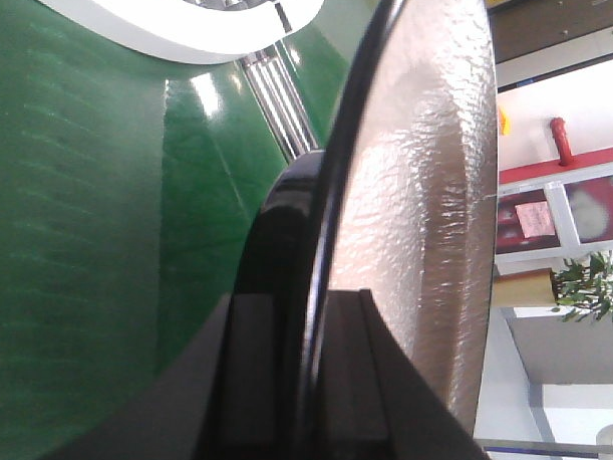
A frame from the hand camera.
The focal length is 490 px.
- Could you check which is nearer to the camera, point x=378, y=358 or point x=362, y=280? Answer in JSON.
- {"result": "point x=378, y=358"}
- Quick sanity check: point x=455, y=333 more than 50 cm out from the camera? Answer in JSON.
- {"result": false}
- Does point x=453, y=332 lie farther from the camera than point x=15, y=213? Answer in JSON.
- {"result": false}
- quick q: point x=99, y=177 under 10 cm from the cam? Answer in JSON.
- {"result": false}
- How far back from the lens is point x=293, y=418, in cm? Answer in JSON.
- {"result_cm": 7.9}
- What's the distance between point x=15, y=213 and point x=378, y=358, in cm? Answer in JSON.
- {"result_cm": 29.0}
